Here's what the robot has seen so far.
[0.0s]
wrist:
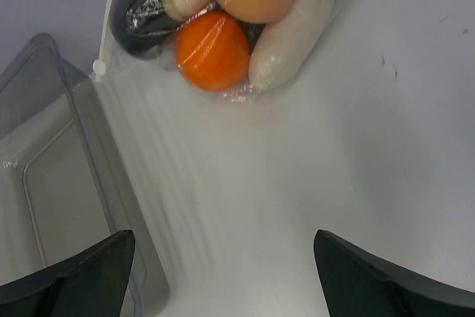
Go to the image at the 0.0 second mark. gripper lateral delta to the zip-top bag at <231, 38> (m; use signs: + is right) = 0.008
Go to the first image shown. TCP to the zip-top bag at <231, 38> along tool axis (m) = 0.219
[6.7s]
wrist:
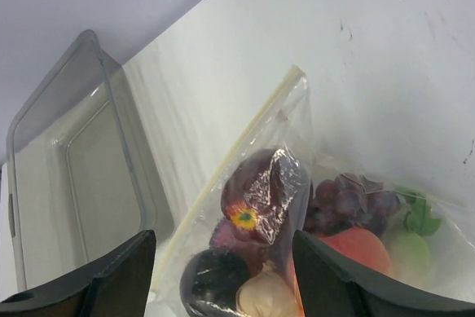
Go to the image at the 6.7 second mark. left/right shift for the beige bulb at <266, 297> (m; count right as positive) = 0.031
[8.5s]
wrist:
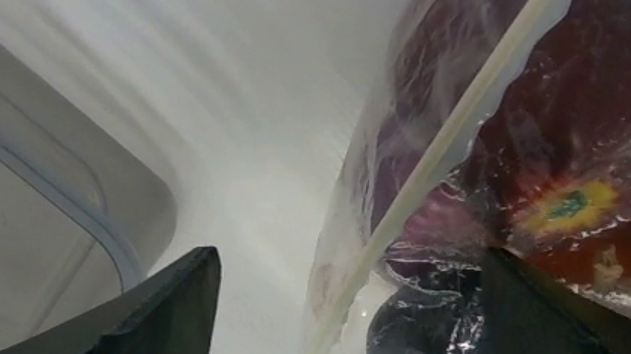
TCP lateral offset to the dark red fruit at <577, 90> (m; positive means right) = 0.052
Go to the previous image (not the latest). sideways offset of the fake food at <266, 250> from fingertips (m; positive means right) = 0.033
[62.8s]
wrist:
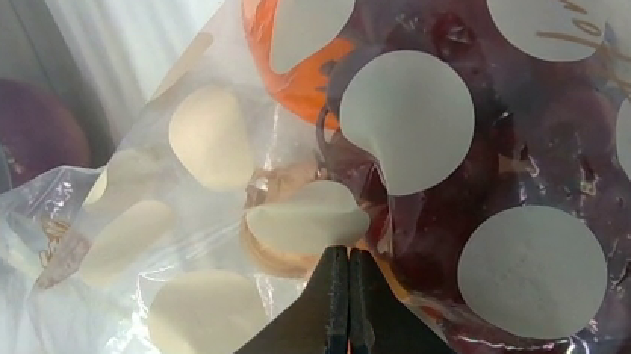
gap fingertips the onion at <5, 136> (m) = 0.161
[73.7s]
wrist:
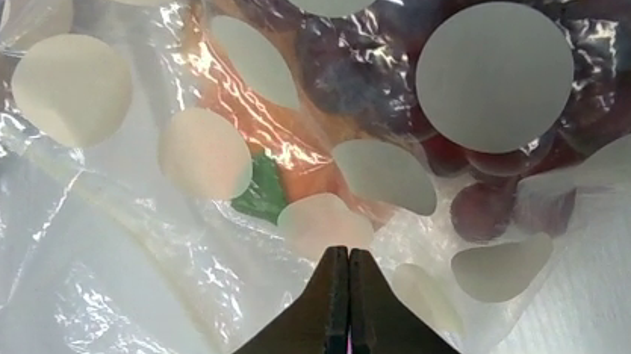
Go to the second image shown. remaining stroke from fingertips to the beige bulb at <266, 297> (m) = 0.012
